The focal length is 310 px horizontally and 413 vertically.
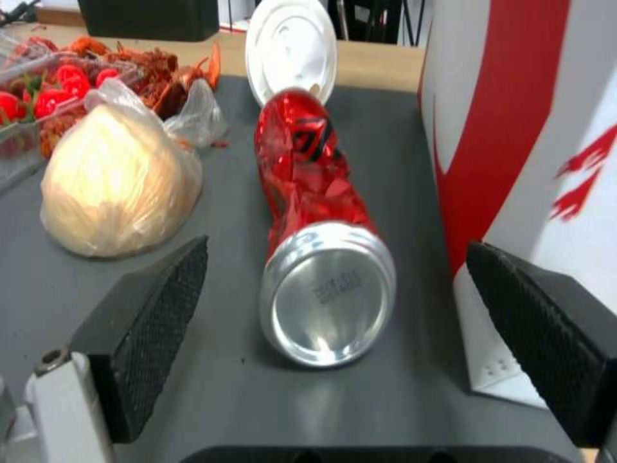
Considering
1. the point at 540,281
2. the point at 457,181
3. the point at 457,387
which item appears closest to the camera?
the point at 540,281

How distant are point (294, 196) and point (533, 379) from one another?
9.0 cm

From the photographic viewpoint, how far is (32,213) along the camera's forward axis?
0.207 metres

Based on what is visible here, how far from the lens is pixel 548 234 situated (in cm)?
8.6

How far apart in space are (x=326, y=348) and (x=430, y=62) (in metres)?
0.201

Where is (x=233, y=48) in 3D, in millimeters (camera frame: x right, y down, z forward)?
(-134, -241, 544)

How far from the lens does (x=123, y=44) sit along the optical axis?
21.57 inches

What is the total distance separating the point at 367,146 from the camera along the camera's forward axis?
0.285 meters

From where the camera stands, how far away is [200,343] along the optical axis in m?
0.142

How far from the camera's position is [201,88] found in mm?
269

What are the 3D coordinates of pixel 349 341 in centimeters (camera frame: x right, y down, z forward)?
(1.6, 3.2, 12.3)

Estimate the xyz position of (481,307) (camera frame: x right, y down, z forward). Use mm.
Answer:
(67, 22, 121)

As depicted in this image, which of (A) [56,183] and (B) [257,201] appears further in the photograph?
(B) [257,201]

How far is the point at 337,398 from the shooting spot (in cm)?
12.5

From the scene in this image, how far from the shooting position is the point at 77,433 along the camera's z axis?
0.056 metres

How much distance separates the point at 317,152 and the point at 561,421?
0.144 m

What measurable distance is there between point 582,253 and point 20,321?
22.6cm

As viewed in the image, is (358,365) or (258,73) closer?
(358,365)

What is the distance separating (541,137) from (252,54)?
250mm

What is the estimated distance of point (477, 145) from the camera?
0.437 feet

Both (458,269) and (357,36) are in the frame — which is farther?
(357,36)

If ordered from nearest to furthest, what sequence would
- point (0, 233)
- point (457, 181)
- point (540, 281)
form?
point (540, 281), point (457, 181), point (0, 233)

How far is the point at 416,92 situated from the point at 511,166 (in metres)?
0.315
